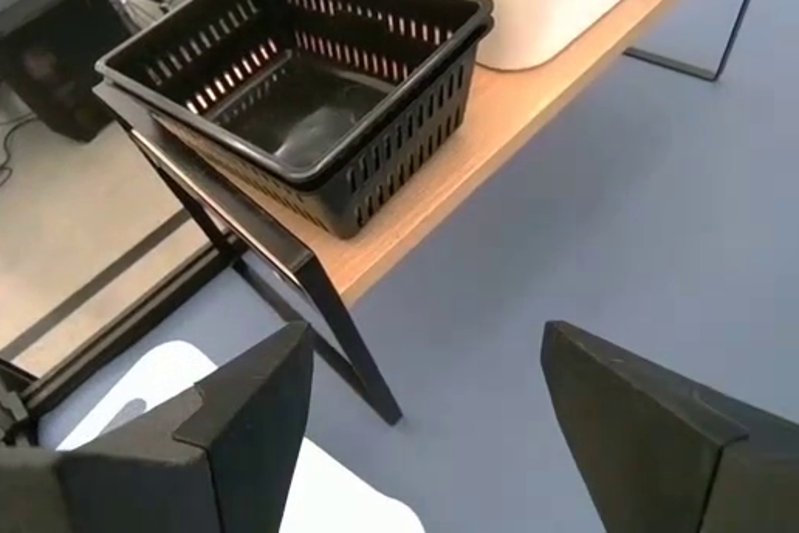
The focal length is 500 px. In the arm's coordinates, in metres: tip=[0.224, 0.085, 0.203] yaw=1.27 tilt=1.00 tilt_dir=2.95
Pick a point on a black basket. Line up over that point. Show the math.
Black basket: at (301, 73)
Spot straight below the gripper: (465, 520)
Error right in the image ≈ -0.067 m
Error up in the image ≈ 0.210 m
Image right, in the arm's axes = (cos(yaw), sin(yaw)) = (cos(1.27), sin(1.27)) = (0.296, 0.955)
Image up, in the arm's axes = (-sin(yaw), cos(yaw)) = (-0.955, 0.296)
Move = error right · image right + error up · image up = -0.067 · (0.296, 0.955) + 0.210 · (-0.955, 0.296) = (-0.220, -0.002) m
New position = tip + move = (0.224, 0.085) + (-0.220, -0.002) = (0.004, 0.083) m
Length of the move = √((-0.220)² + (-0.002)²) = 0.220 m
Already lined up (within 0.02 m)? 0.220 ≥ 0.02, so no
